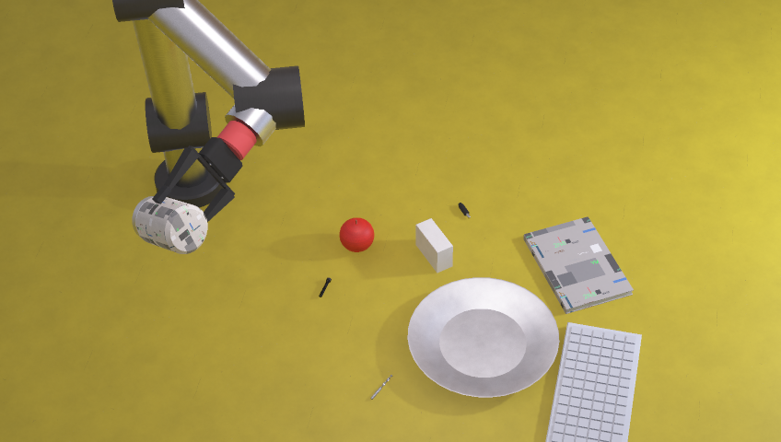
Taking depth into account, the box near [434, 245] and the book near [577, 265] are 0.27 m apart.
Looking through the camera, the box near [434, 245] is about 2.37 m away.
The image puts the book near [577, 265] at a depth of 2.39 m.
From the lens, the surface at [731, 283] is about 2.37 m away.
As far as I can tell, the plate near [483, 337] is 2.29 m from the camera.
